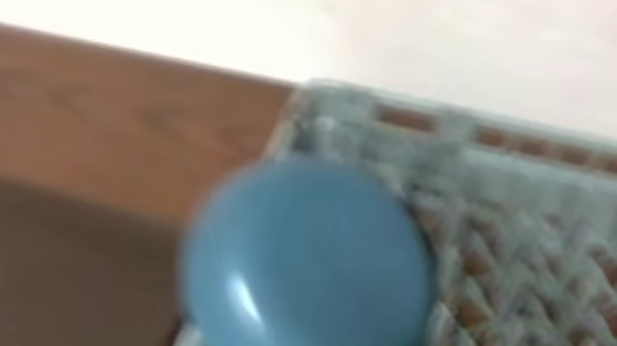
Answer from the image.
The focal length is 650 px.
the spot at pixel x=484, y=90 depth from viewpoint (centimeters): 70
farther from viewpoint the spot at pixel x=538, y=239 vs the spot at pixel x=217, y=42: spot at pixel x=217, y=42
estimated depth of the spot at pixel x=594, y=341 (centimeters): 53
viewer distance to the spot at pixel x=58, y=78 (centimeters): 75
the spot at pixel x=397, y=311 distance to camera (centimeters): 45
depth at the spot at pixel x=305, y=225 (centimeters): 44
